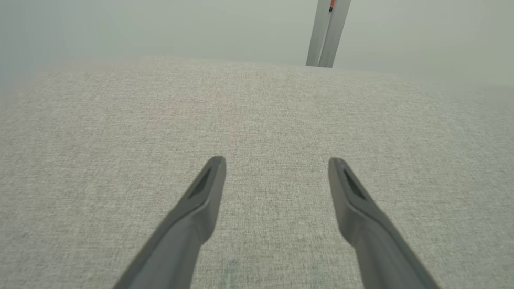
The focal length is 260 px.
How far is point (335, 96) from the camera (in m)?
0.301
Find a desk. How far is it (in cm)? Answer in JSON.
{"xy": [90, 155], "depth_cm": 19.5}
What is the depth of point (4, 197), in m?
0.162
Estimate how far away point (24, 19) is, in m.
0.561
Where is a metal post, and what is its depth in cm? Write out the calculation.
Pixel: (329, 19)
Edge pixels: (315, 14), (345, 20)
Apparent span = √((345 − 315)² + (20 − 14)²) = 31 px
True span ≈ 7.7 cm
Distance = focal length × true span / apparent span = 260 × 7.7 / 31 = 64.6 cm
